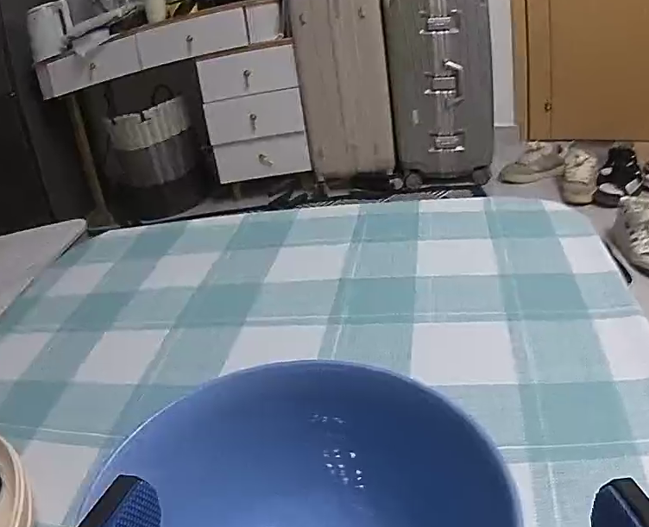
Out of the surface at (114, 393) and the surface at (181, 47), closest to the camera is the surface at (114, 393).
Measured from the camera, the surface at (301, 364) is 0.242 m away.
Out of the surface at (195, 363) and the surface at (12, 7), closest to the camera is the surface at (195, 363).
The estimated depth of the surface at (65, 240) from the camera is 1.005 m.
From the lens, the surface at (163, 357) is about 0.444 m away.
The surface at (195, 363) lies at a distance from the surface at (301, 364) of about 0.213 m.
